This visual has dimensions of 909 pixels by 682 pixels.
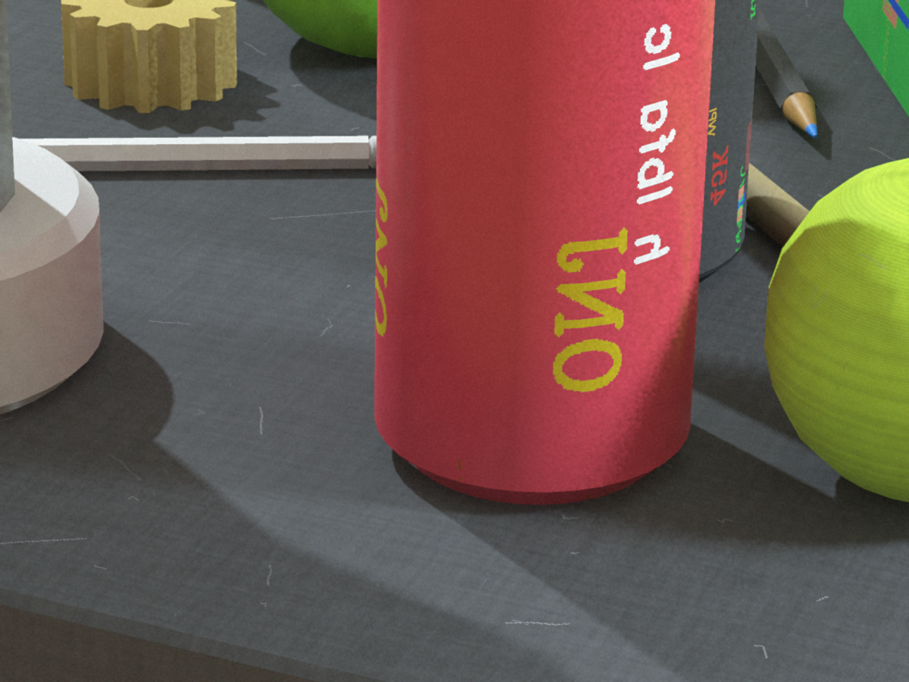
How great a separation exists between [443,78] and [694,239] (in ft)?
0.201

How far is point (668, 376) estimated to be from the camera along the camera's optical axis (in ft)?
1.921

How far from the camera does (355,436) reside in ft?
2.015

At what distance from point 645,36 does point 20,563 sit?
148 millimetres

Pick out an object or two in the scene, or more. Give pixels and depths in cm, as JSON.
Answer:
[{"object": "gear", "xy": [149, 51], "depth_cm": 75.8}]

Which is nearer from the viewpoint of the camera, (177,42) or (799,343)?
(799,343)

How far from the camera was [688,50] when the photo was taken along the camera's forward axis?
0.558 metres

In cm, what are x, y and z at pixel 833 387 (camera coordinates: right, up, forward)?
(6.9, -0.8, 56.7)

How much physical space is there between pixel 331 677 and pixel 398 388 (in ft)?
0.239

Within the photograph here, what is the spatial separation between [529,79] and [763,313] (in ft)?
0.455

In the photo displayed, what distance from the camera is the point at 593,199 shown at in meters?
0.558

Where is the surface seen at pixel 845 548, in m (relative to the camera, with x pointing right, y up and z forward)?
(0.073, -0.038, 0.578)

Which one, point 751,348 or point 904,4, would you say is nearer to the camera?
point 751,348

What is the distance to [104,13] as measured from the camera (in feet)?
2.510

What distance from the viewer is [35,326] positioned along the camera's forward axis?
0.613 metres

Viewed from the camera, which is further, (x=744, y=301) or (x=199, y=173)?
(x=199, y=173)

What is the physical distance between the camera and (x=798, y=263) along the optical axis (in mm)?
577

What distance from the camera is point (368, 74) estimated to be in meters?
0.791
